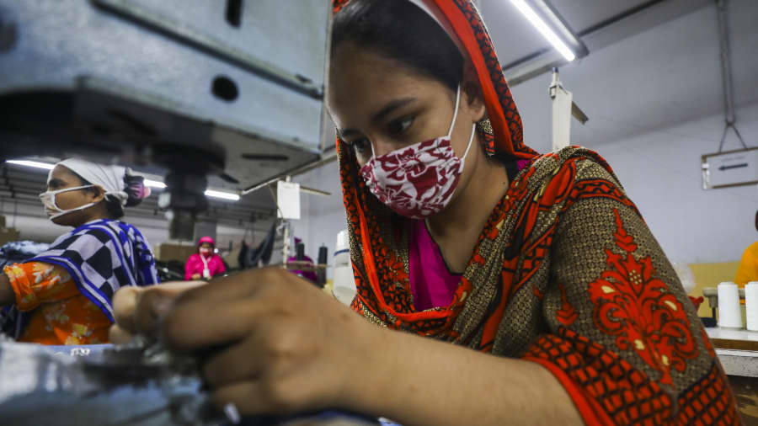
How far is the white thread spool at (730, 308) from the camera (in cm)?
180.3
